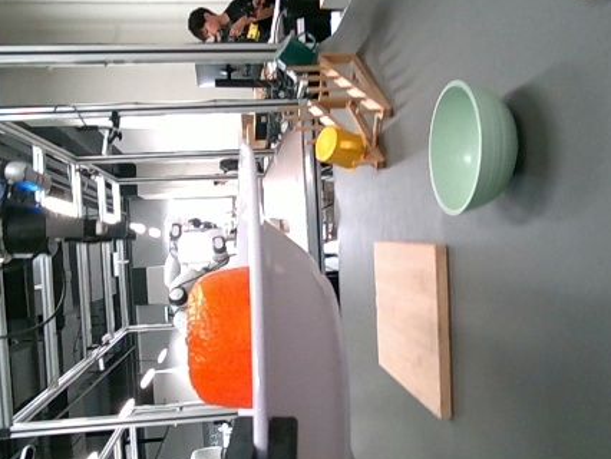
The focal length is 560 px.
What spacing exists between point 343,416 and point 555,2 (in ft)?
1.47

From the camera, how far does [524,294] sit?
0.55m

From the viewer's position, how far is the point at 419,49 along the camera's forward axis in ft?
2.71

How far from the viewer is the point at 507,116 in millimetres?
536

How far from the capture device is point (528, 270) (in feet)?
1.79

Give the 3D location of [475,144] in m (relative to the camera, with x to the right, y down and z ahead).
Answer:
(0.183, -0.092, 0.611)

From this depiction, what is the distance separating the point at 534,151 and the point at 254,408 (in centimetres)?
46.1

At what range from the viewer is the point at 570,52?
0.47 metres

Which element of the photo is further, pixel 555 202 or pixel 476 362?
pixel 476 362

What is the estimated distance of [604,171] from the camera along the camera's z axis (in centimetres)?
43.0

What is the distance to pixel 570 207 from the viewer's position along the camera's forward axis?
474 mm

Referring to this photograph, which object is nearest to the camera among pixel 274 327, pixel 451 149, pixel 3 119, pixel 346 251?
pixel 274 327

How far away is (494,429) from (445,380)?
0.13m

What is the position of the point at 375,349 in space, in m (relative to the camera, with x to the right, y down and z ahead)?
(0.143, 0.248, 1.139)

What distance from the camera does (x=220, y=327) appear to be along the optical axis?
0.21 m

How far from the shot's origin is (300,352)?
0.18 metres

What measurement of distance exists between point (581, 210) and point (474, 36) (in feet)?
0.92

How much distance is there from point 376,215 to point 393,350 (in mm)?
270

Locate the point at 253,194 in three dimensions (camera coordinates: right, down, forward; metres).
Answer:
(-0.018, -0.012, 0.191)

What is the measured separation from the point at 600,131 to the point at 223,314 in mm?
356

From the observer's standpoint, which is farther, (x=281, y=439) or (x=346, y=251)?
(x=346, y=251)

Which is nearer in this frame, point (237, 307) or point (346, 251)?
point (237, 307)

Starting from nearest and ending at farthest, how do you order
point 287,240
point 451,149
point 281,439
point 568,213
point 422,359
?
point 281,439 < point 287,240 < point 568,213 < point 451,149 < point 422,359
